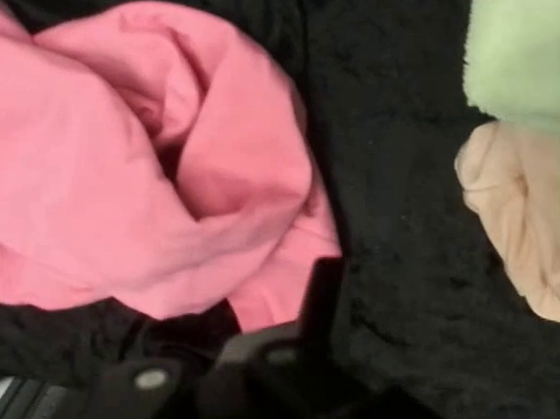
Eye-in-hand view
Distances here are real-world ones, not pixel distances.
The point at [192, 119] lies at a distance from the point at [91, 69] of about 52mm.
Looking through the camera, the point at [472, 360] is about 415mm away.
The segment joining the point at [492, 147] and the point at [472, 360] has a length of 140mm.
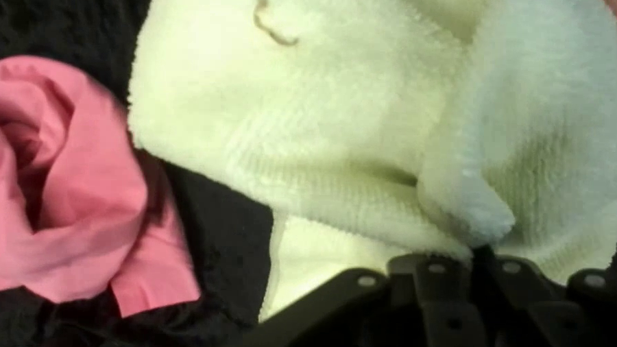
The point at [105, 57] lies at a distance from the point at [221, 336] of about 212mm.
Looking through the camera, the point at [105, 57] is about 330mm away.
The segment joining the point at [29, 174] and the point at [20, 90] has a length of 52mm.
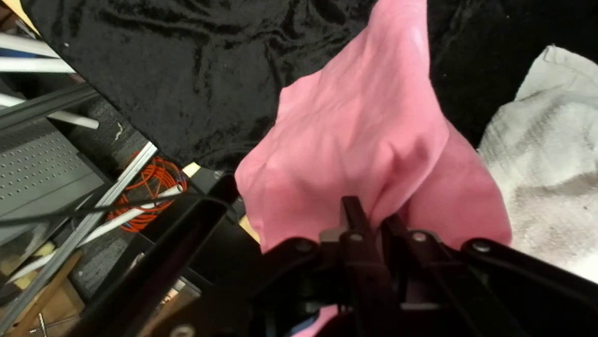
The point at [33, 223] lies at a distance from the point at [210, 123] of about 883mm.
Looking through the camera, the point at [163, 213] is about 1025mm away.
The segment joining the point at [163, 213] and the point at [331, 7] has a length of 821mm.
